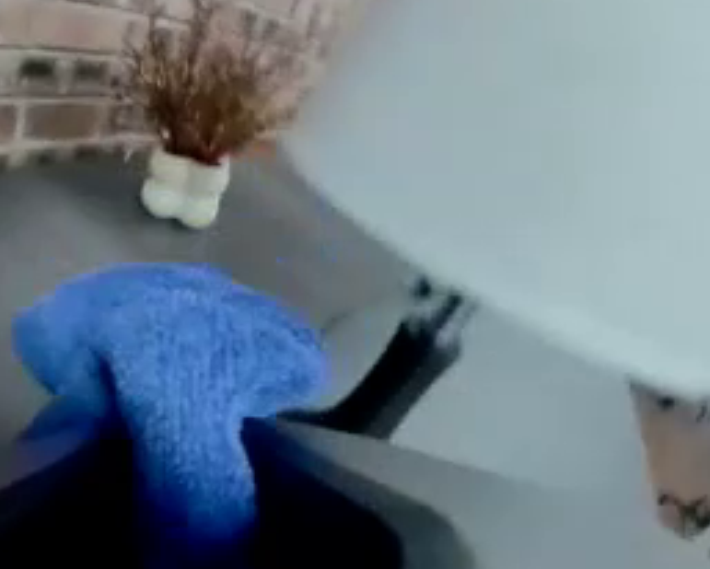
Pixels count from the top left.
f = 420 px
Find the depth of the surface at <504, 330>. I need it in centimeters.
About 62.1 cm from the camera.
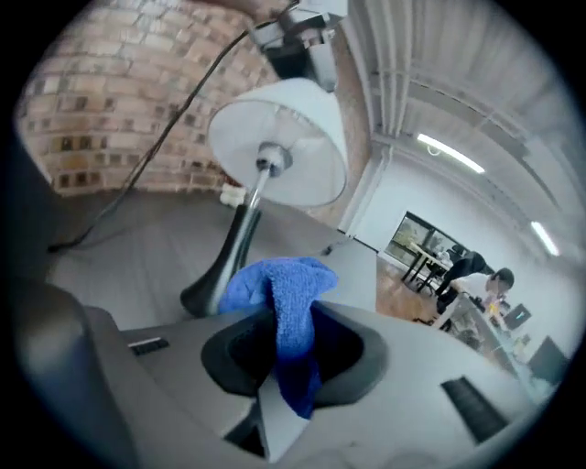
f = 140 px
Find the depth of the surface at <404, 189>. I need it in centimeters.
About 273.2 cm from the camera.
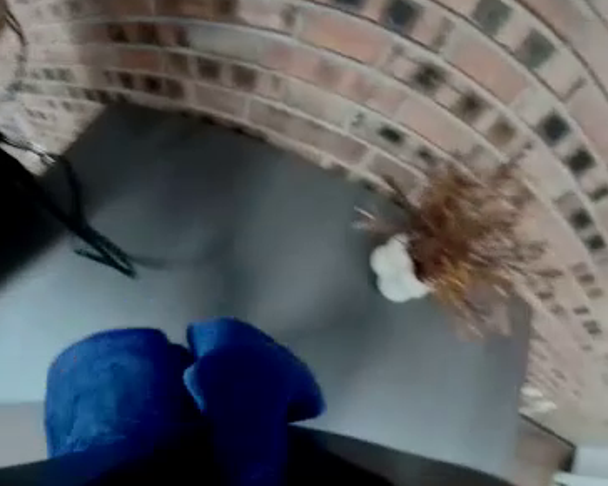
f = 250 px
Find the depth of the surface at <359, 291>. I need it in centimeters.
About 42.4 cm from the camera.
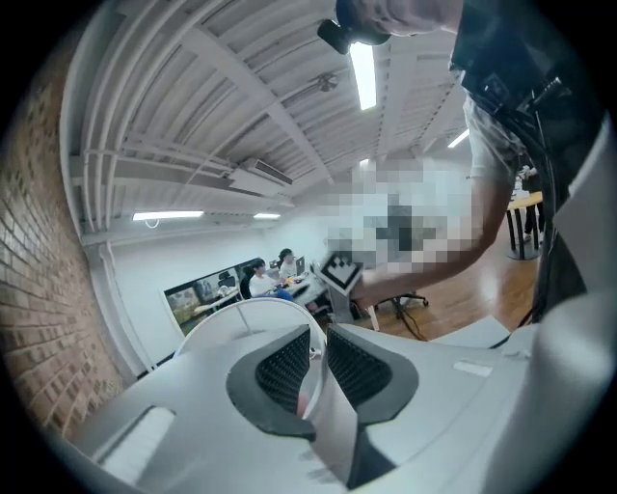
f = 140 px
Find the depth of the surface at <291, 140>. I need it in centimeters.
About 227.0 cm from the camera.
